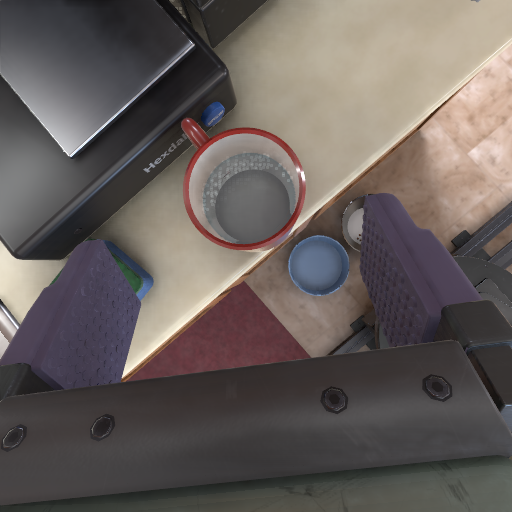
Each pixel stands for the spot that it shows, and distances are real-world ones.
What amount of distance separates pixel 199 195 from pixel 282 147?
7.0 centimetres

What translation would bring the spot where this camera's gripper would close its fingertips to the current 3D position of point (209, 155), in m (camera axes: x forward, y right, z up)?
(0.098, -0.025, 0.069)

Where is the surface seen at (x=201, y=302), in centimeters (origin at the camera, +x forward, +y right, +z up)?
(31.3, -5.1, -4.4)

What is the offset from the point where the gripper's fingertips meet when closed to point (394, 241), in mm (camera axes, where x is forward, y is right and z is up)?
(-35, 46, 4)

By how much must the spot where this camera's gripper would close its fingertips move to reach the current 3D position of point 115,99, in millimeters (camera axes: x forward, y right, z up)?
(123, -101, 119)

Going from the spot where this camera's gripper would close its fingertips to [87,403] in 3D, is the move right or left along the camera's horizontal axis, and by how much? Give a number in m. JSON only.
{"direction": "left", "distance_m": 0.027}

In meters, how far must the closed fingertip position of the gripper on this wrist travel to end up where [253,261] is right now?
0.181

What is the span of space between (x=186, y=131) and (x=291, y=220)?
9.9 cm

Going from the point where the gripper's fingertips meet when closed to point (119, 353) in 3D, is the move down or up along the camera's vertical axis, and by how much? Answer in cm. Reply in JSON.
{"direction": "down", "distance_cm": 3.6}

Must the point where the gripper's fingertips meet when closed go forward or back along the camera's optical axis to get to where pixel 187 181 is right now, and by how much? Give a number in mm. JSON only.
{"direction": "forward", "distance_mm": 87}

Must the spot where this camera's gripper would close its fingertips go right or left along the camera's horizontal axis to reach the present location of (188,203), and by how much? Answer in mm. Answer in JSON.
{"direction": "left", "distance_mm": 38}

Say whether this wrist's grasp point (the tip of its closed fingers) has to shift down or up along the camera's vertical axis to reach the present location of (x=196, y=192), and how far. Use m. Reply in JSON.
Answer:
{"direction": "up", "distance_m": 0.045}

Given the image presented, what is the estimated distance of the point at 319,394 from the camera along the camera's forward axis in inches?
2.37

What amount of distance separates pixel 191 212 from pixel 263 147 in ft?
0.230

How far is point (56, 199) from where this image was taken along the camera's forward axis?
26.2 cm

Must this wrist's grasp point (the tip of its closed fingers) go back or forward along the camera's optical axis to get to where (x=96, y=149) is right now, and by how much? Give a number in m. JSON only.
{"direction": "forward", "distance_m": 0.130}

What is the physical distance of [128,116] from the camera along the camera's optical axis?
10.21 inches

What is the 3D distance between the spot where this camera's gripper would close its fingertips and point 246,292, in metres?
1.059

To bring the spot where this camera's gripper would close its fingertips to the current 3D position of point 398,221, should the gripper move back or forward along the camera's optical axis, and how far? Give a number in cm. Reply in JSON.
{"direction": "back", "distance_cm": 3.0}

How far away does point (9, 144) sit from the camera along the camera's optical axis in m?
0.267
